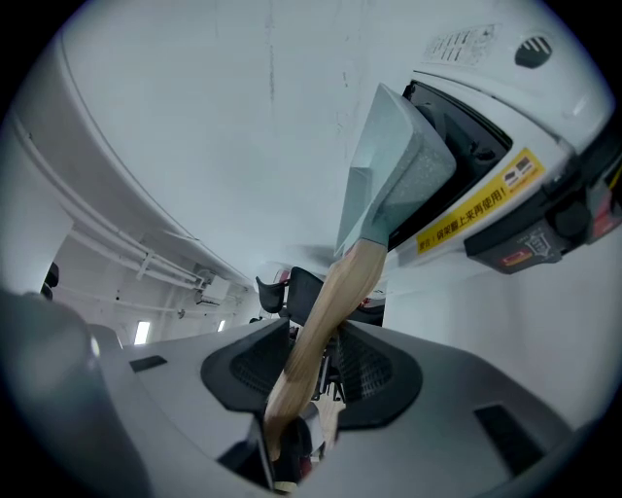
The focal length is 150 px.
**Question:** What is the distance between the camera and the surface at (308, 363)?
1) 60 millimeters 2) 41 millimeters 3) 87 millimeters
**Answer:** 3)

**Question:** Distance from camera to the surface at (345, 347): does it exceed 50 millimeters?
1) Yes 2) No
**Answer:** 1)

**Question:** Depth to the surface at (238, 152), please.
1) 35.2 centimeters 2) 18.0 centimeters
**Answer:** 1)

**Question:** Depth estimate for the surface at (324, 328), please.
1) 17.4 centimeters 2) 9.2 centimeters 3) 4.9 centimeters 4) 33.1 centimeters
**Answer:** 2)

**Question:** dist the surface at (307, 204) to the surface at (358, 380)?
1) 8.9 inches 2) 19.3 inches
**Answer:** 2)

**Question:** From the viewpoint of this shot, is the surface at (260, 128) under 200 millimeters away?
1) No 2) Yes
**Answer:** 1)

